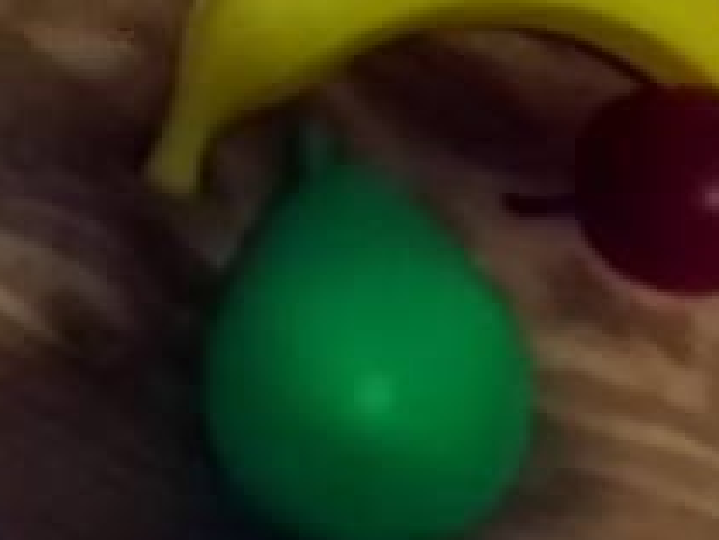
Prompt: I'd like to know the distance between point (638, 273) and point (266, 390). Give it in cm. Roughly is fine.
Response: 9 centimetres.

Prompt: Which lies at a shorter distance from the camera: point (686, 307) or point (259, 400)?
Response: Point (259, 400).

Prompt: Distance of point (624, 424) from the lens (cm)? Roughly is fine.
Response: 31 centimetres.

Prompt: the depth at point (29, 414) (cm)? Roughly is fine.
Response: 27 centimetres.

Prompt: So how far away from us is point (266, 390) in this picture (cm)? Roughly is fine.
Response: 25 centimetres.

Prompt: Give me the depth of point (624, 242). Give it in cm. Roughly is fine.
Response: 29 centimetres.

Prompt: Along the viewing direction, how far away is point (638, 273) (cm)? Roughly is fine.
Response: 29 centimetres.

